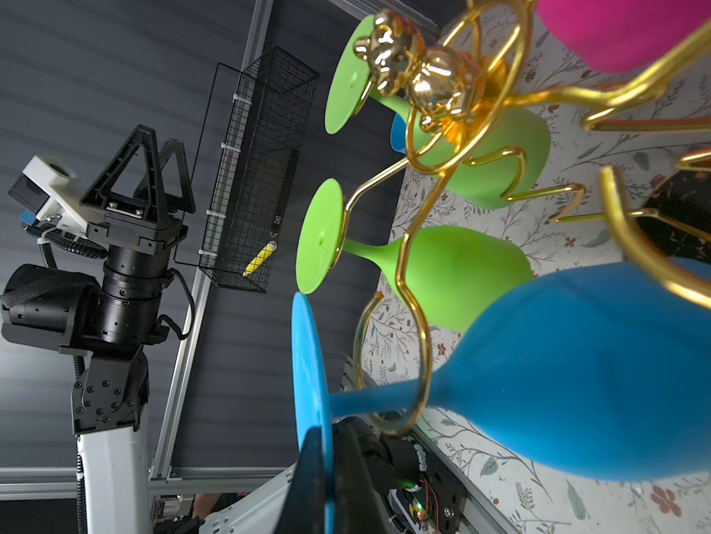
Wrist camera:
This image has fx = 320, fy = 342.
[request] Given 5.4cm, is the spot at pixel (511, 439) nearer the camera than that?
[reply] No
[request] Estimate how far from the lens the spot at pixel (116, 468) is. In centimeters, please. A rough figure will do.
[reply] 32cm
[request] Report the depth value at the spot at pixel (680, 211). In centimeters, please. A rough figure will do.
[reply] 29cm
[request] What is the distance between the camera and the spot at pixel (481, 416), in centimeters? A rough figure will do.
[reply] 12cm
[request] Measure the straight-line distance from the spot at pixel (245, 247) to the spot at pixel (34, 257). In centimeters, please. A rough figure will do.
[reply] 36cm
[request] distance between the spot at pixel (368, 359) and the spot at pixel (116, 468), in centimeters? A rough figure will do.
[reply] 49cm
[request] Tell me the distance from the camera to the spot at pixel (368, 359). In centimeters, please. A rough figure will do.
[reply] 72cm
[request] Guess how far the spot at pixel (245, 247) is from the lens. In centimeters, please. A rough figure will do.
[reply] 64cm
